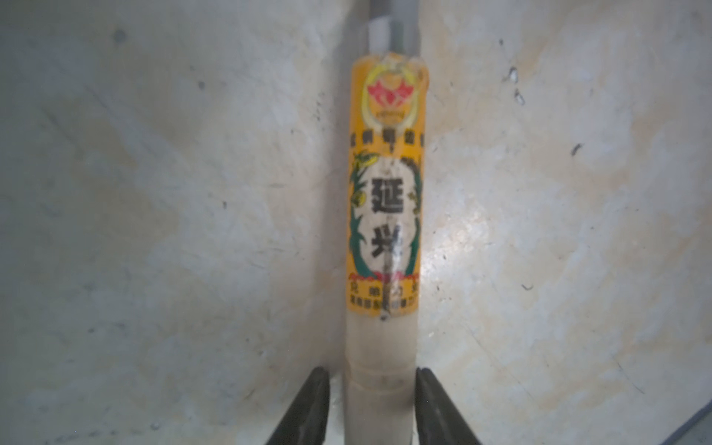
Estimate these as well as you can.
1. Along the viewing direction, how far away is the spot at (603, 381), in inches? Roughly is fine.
5 inches.
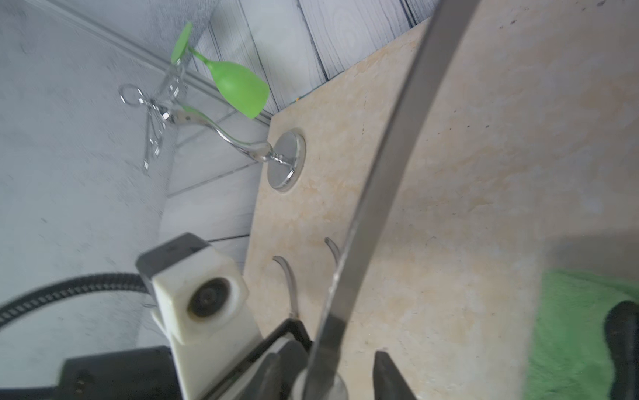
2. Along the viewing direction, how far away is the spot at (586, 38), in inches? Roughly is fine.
10 inches.
